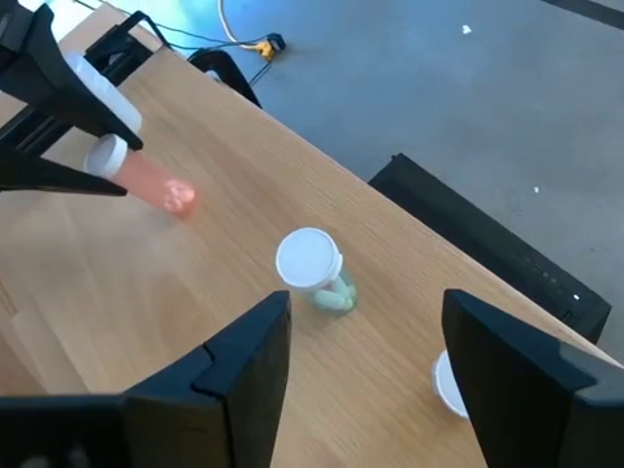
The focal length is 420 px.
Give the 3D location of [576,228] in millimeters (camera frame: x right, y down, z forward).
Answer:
(740, -16, 1130)

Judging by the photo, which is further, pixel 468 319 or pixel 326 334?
pixel 326 334

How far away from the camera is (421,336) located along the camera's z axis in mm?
208

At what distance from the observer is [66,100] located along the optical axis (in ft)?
0.780

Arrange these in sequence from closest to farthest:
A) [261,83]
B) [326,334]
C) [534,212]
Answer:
1. [326,334]
2. [534,212]
3. [261,83]

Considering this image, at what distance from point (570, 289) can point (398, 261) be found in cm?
58.5

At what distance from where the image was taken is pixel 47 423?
36 mm

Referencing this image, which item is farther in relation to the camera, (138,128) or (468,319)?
(138,128)

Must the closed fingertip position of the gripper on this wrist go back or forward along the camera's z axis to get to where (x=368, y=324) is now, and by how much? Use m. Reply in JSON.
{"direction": "forward", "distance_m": 0.109}

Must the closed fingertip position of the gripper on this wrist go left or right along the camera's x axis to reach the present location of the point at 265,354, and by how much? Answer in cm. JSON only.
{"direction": "left", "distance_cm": 2.5}

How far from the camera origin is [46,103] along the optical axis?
9.35 inches

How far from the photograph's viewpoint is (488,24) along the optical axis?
1.496 m

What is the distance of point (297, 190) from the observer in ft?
0.862

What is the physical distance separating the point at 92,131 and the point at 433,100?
4.422 ft

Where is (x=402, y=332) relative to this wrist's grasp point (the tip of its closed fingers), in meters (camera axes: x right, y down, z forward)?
(0.030, 0.031, 0.103)

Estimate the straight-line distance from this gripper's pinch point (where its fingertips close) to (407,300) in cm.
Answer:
11.4

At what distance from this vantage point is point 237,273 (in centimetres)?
25.1

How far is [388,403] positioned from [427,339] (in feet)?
0.119

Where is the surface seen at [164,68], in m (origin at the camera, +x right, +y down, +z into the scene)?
(-0.119, -0.134, 0.344)

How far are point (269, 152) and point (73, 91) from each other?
115mm

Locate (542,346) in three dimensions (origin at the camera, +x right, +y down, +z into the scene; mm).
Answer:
(40, 20, 71)

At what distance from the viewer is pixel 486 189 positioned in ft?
4.097

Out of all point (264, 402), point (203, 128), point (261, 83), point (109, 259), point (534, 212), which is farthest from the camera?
point (261, 83)

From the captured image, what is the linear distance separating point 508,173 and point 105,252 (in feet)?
4.030

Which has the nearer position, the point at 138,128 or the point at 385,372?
the point at 385,372

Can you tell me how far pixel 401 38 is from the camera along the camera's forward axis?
158.1 centimetres

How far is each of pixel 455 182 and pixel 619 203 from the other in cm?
45.0
